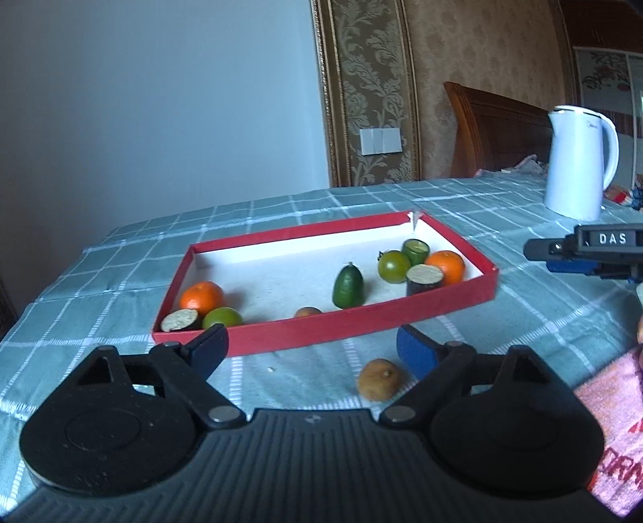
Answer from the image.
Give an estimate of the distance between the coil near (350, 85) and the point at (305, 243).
Not in this picture
Where in the image do you see a green checked cloth, and how far from the camera (in mm)?
(502, 314), 232 mm
Is it the point at (190, 130) or the green tomato near (395, 266) that's farther from the camera?
The point at (190, 130)
Find the depth of the red box near (359, 320).
228 mm
Compute the depth of the point at (402, 17) in camera coordinates.
828 mm
Does this frame include the dark green pointed fruit?
Yes
